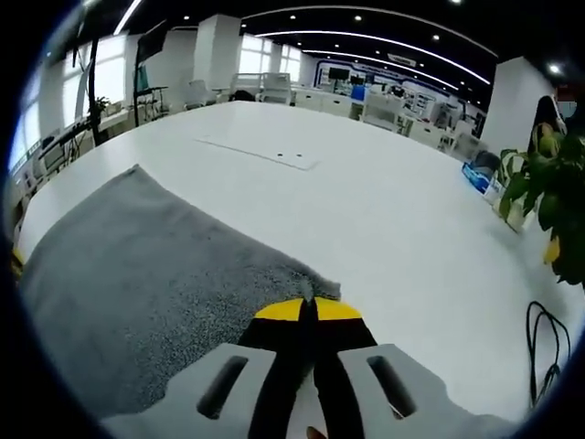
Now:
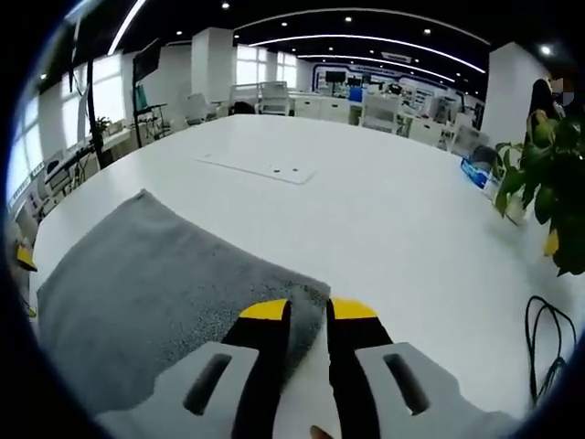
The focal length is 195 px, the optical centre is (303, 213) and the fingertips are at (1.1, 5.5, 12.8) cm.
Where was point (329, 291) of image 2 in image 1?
[338, 289]
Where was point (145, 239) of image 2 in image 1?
[135, 217]
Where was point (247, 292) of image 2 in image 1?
[249, 284]
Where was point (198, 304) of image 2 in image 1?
[188, 294]
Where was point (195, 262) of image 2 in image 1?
[188, 243]
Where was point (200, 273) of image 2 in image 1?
[194, 256]
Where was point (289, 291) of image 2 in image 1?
[296, 284]
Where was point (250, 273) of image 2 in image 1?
[252, 261]
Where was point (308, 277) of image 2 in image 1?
[310, 269]
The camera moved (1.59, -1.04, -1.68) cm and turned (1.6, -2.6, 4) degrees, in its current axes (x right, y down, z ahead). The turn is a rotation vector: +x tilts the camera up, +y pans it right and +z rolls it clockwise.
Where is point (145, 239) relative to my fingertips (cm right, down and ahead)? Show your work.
Same point in image 1: (135, 217)
Lens distortion: too large to triangulate
Depth: about 18.8 cm
Right of the camera: about -20.4 cm
Down from the camera: about 3.4 cm
Offset = (right, down, depth) - fingertips = (-20.4, 3.4, 18.8) - (1.1, 5.5, 12.8) = (-21.5, -2.1, 6.0) cm
Between the fingers? no
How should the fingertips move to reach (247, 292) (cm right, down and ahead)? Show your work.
Same point in image 1: (249, 284)
Lens distortion: too large to triangulate
Depth: about 15.3 cm
Right of the camera: about -4.9 cm
Down from the camera: about 6.8 cm
Offset = (right, down, depth) - fingertips = (-4.9, 6.8, 15.3) - (1.1, 5.5, 12.8) = (-6.0, 1.3, 2.5) cm
Between the fingers? no
